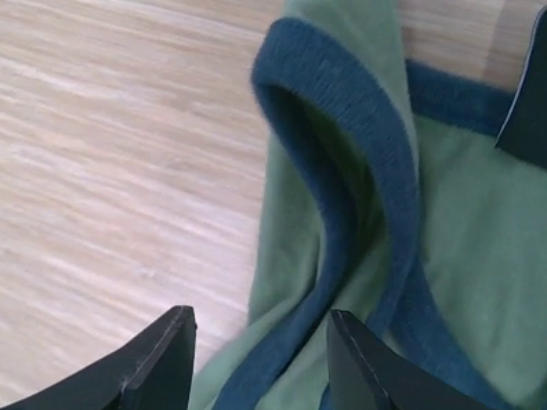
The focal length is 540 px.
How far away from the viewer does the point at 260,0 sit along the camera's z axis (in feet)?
0.625

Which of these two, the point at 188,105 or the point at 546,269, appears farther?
the point at 188,105

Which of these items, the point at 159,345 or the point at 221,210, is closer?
the point at 159,345

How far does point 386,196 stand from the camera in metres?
0.147

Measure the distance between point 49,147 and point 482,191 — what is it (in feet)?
0.554

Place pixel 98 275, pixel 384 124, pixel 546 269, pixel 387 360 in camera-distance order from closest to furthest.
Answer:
pixel 387 360 < pixel 384 124 < pixel 546 269 < pixel 98 275

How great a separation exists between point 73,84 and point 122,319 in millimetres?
97

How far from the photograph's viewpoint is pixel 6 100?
231 millimetres

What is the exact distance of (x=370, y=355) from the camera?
104 millimetres

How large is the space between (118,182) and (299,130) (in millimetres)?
96

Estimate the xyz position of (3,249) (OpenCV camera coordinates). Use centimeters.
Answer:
(-12.1, 2.0, 23.9)

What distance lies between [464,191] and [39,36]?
0.572 ft

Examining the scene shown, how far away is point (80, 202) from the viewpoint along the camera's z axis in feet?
0.731

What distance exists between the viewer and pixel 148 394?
0.091 meters

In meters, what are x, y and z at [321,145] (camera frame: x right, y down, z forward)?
(0.013, -0.017, 0.156)

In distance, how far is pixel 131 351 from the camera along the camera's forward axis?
104 mm

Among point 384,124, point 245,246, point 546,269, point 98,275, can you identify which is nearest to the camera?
point 384,124

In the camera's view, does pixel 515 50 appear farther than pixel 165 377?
Yes

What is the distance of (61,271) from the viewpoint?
230mm

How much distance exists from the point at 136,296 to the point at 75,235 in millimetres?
37

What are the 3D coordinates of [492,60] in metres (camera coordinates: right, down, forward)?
(0.066, -0.044, 0.168)

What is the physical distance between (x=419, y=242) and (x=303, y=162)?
0.048m

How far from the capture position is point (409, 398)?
0.082m
